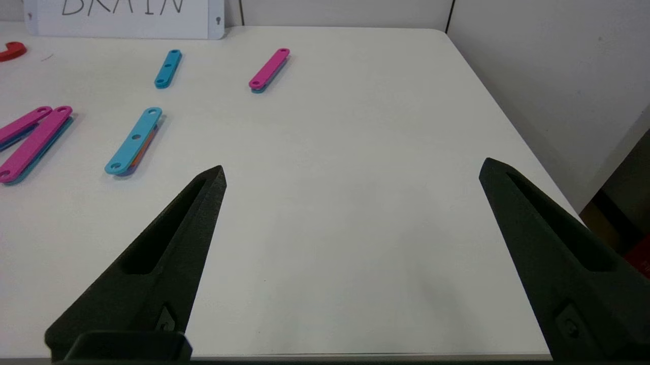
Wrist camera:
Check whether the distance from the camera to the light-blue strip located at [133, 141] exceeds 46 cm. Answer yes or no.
No.

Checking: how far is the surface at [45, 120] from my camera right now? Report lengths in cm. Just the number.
37

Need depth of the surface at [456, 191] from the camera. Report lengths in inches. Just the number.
12

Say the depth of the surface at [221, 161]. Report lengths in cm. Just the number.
34

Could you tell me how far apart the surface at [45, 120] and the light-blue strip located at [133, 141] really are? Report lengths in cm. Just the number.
12

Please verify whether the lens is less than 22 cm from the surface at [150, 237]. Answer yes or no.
Yes.

